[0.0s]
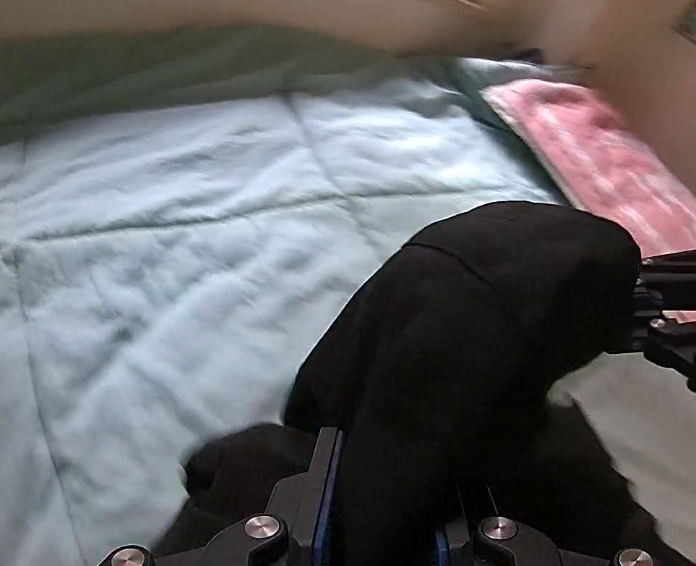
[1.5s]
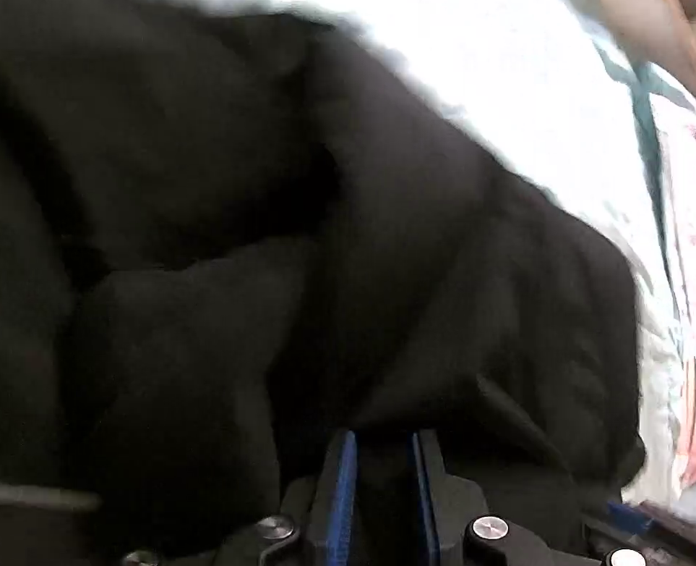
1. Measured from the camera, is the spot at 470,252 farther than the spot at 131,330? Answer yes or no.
yes
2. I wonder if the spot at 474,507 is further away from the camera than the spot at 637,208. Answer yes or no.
no
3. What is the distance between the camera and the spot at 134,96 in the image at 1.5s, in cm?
12.8cm
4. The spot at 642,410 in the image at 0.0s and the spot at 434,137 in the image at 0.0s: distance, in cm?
53.6cm
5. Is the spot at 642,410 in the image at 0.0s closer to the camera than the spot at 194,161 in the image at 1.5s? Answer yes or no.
no
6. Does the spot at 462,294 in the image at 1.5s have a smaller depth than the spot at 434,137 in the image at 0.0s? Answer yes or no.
yes
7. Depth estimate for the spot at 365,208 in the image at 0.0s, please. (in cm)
53.6cm
